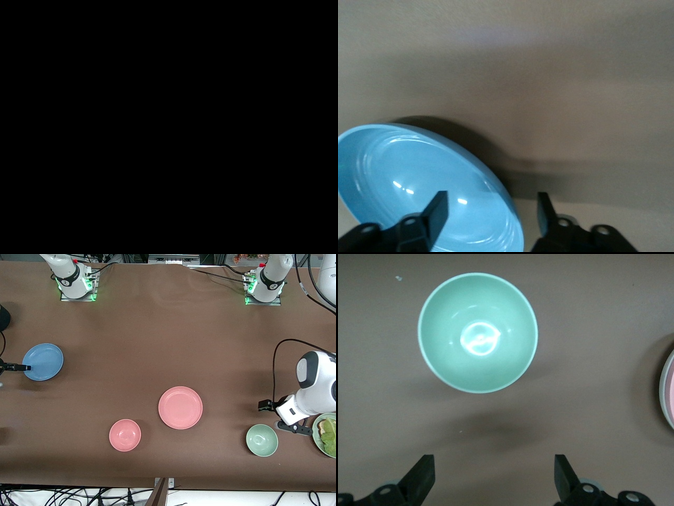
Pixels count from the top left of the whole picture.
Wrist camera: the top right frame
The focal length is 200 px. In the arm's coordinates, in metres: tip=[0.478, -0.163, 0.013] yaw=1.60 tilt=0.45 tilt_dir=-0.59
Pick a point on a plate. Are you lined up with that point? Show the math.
Plate: pixel (428, 189)
Spot straight below the gripper: (500, 184)
Gap right in the picture ≈ -0.076 m
Gap up in the picture ≈ -0.021 m
Picture right, in the arm's axes = (cos(yaw), sin(yaw)) = (cos(1.60), sin(1.60)) = (-0.029, 1.000)
Picture up, in the arm's axes = (-sin(yaw), cos(yaw)) = (-1.000, -0.029)
Move = gap right * picture right + gap up * picture up = -0.076 * (-0.029, 1.000) + (-0.021) * (-1.000, -0.029) = (0.023, -0.075) m
Target = tip + move = (0.478, -0.163) + (0.023, -0.075) = (0.501, -0.238) m
Distance to move = sqrt(0.023^2 + (-0.075)^2) = 0.078 m
Lined up (within 0.02 m)? 0.078 >= 0.02, so no
